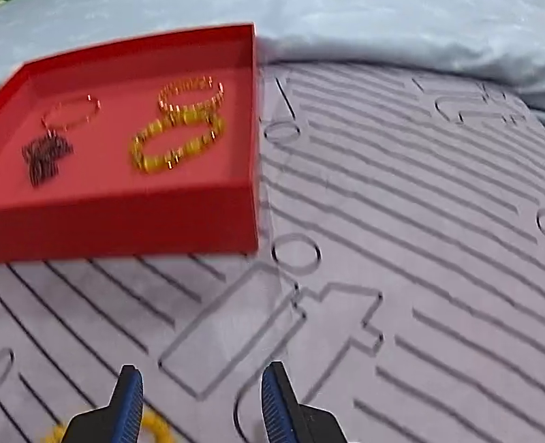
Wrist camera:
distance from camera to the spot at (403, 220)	9.5 inches
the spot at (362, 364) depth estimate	7.1 inches
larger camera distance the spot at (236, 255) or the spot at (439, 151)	the spot at (439, 151)
